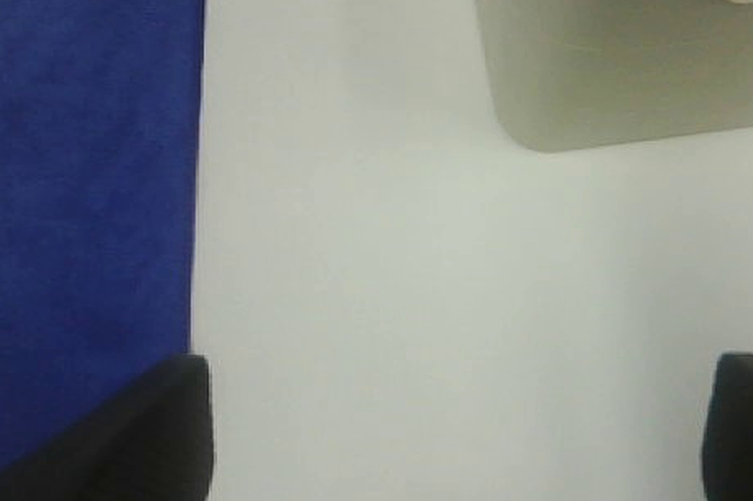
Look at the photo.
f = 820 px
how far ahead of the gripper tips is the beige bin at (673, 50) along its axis around 263 millimetres
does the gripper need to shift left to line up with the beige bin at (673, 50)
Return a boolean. false
